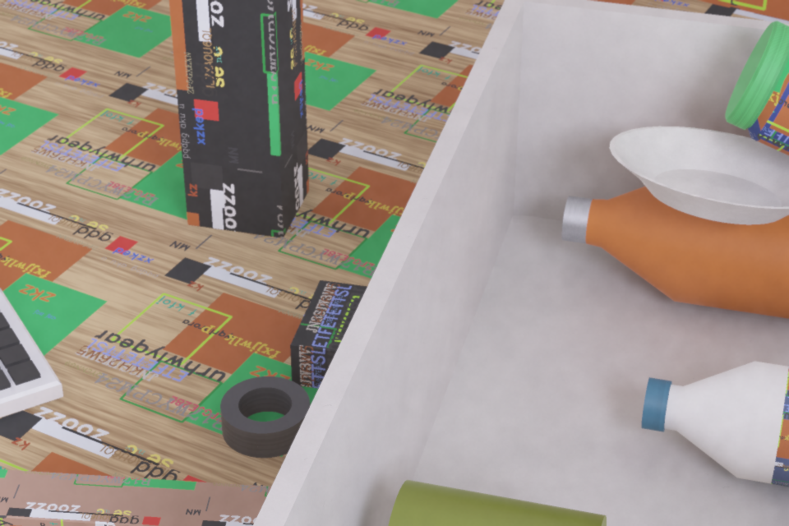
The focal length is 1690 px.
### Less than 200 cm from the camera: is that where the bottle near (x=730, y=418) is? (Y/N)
Y

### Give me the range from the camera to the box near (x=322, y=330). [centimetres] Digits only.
104.3

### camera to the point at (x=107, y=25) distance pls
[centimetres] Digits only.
145.5

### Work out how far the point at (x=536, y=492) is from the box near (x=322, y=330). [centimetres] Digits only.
17.3

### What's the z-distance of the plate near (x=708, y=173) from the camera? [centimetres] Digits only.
107.1

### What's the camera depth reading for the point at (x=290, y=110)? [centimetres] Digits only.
115.6

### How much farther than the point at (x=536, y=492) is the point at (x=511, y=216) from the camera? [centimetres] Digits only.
23.2

